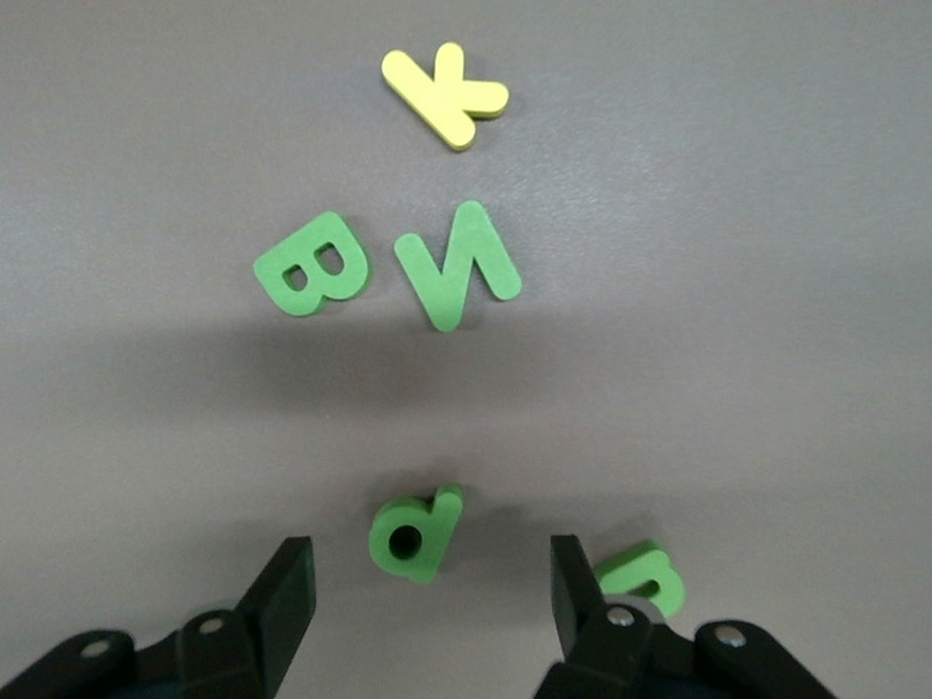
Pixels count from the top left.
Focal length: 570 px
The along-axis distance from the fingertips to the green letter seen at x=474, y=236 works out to 1.2 centimetres.
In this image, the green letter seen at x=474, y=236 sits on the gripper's right.
